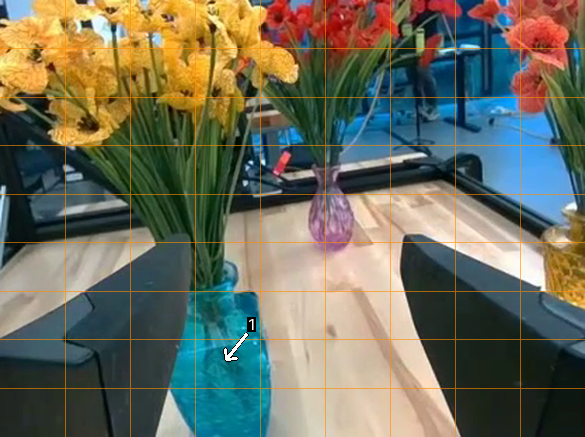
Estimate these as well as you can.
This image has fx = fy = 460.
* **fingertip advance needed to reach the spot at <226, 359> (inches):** 5.2
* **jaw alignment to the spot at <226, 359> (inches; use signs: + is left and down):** +1.4, +6.0
